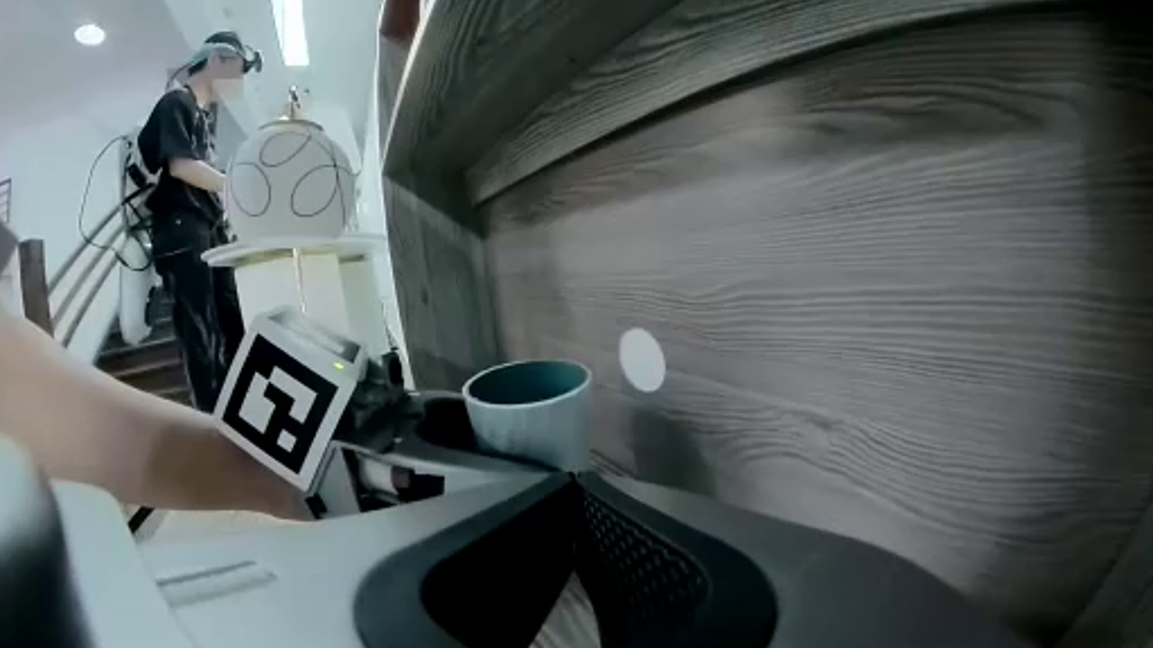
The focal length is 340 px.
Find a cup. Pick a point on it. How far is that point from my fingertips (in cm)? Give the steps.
Where the fingertips would meet: at (560, 475), depth ≈ 10.7 cm
Cup: at (526, 405), depth ≈ 17.6 cm
Ahead = object depth - fingertip depth = 17.6 - 10.7 = 6.9 cm
Right of the fingertips ≈ -2.2 cm
Down from the fingertips ≈ -0.5 cm
Straight-line distance = √(ahead² + right² + down²) = √(6.9² + (-2.2)² + (-0.5)²) = 7.3 cm
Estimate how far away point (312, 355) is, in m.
0.141
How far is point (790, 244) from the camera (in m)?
0.148
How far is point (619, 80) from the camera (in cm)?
19.4
